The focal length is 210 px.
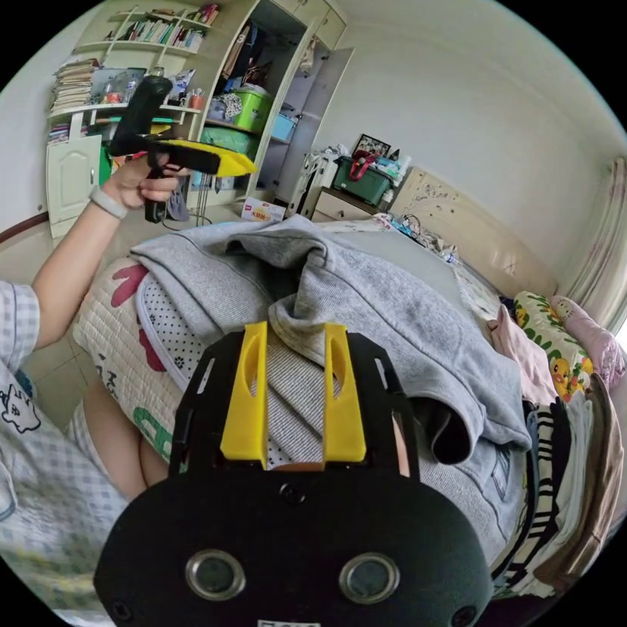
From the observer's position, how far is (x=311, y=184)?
6.631 feet

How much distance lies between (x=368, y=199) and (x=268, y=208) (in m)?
1.027

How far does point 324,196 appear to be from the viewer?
76.51 inches

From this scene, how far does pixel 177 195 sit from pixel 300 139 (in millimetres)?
1780

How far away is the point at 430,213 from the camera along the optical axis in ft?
6.646

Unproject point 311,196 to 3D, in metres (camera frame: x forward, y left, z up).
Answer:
(2.085, -0.002, 1.236)

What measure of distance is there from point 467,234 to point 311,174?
70.48 inches

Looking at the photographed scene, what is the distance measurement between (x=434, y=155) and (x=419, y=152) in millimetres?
174

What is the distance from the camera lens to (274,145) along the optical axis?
233.0 centimetres

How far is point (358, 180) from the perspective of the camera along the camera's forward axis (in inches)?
77.59

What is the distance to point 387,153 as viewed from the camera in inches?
78.77

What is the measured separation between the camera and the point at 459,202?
1877 mm

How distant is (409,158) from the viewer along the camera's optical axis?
190.0 cm

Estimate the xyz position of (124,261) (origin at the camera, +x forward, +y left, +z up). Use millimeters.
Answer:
(201, 238, 72)

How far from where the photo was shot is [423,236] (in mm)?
1737

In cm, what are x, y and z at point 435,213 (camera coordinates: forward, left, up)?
(200.6, -134.7, 109.7)
